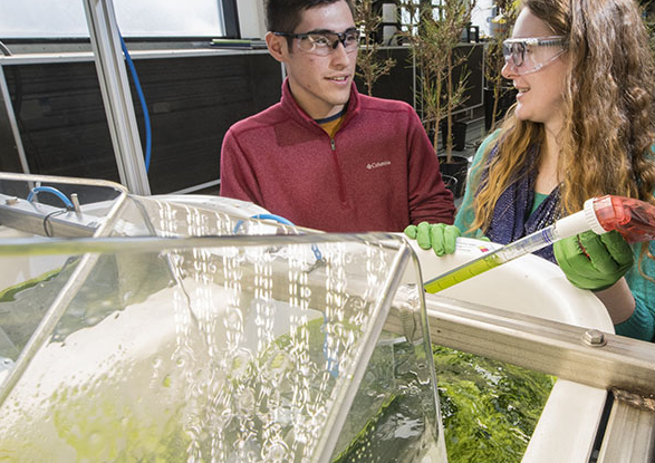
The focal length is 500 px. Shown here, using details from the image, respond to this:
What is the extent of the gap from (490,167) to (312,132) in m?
0.53

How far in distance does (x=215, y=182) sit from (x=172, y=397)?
1564 millimetres

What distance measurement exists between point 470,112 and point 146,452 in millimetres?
5429

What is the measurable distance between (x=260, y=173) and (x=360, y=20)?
1.81 meters

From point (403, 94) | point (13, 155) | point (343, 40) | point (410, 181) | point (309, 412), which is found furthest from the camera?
point (403, 94)

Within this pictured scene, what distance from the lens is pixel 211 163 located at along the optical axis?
6.78 ft

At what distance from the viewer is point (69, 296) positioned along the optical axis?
0.53 meters

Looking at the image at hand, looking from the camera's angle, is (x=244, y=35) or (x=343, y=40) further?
(x=244, y=35)

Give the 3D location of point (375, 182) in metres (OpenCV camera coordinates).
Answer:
(0.15, -0.15, 1.54)

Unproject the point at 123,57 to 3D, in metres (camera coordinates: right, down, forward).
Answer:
(-0.40, -0.34, 0.99)

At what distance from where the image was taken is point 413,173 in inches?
63.0

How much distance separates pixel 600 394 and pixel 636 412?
37 millimetres

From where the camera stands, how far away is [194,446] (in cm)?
44

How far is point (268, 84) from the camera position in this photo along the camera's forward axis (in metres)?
2.81

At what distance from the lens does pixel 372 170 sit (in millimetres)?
1535

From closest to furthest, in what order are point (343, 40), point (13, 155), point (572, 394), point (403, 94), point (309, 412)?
point (309, 412), point (572, 394), point (343, 40), point (13, 155), point (403, 94)

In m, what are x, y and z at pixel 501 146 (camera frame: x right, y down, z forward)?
(0.49, -0.24, 1.41)

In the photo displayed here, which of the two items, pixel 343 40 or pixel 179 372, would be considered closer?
pixel 179 372

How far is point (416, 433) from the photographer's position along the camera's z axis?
46 centimetres

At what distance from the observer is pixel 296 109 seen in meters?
1.48

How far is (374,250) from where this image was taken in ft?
1.36

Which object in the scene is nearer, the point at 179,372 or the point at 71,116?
the point at 179,372

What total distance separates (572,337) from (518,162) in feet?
2.83
